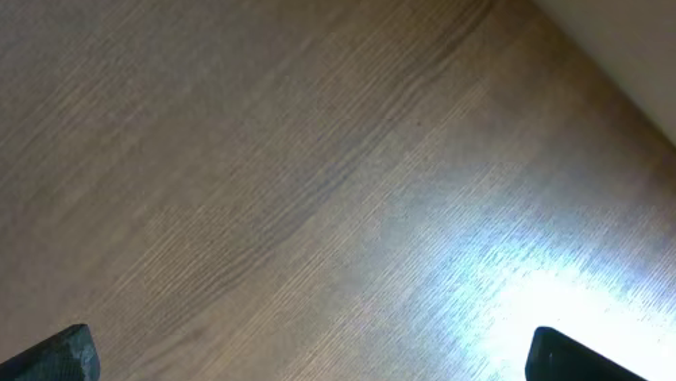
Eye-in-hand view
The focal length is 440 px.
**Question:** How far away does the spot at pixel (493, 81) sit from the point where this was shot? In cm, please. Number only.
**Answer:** 36.4

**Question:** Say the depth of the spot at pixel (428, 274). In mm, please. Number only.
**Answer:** 354

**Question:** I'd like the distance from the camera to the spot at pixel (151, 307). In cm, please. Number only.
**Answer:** 31.6

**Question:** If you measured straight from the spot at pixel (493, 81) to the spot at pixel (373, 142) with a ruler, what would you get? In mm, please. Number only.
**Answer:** 113

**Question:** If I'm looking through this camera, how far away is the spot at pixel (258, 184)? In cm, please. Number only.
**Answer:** 33.0

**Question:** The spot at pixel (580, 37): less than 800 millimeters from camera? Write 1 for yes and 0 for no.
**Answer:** 1

